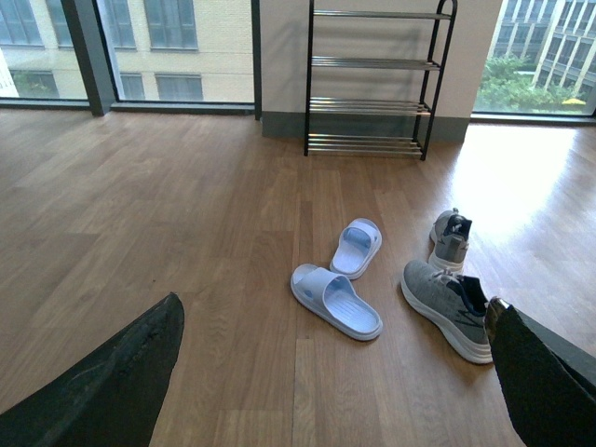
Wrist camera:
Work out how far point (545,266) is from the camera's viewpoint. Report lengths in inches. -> 36.0 in.
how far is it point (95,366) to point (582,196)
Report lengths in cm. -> 153.6 cm.
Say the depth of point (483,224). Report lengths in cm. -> 107.5 cm.
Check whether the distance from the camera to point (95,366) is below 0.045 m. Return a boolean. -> False
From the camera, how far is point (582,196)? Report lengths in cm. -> 123.4 cm.
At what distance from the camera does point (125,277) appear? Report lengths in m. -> 0.860 m.
